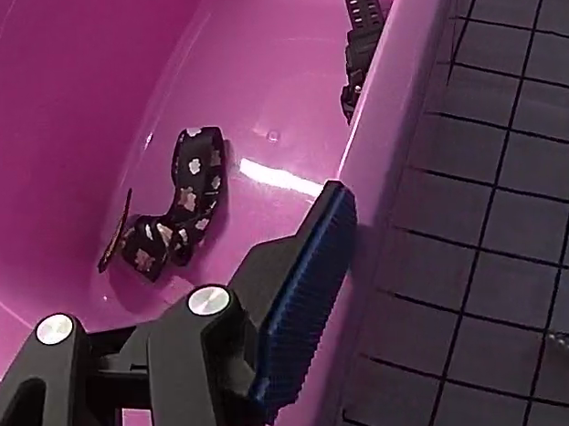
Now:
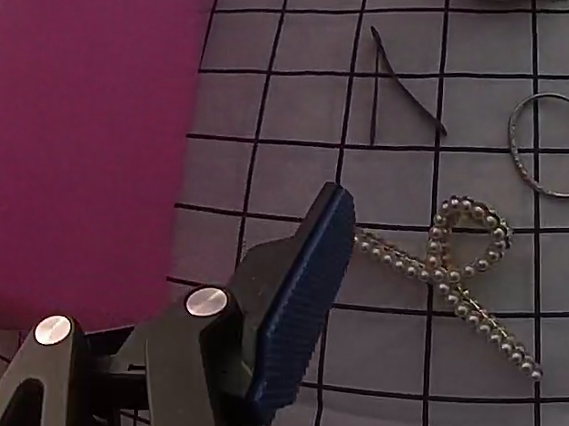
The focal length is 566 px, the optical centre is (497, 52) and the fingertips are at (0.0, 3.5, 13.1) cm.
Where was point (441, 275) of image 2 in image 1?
out of view
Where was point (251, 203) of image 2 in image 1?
[469, 305]
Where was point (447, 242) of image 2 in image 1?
out of view
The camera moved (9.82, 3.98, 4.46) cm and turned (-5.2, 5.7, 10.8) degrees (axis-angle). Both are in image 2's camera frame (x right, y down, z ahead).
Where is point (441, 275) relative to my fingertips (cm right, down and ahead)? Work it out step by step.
Same point in image 1: out of view, so can't triangulate
Depth by eye ≈ 22.5 cm
Right of the camera ≈ -2.4 cm
Down from the camera ≈ 9.4 cm
Offset = (right, down, depth) - fingertips = (-2.4, 9.4, 22.5) - (0.0, 3.5, 13.1) = (-2.4, 5.9, 9.4) cm
Between the fingers? no
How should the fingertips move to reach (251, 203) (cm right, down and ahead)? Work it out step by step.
Same point in image 1: (469, 305)
Lens distortion: too large to triangulate
Depth by eye ≈ 24.6 cm
Right of the camera ≈ -11.8 cm
Down from the camera ≈ 7.2 cm
Offset = (right, down, depth) - fingertips = (-11.8, 7.2, 24.6) - (0.0, 3.5, 13.1) = (-11.8, 3.7, 11.5) cm
Between the fingers? no
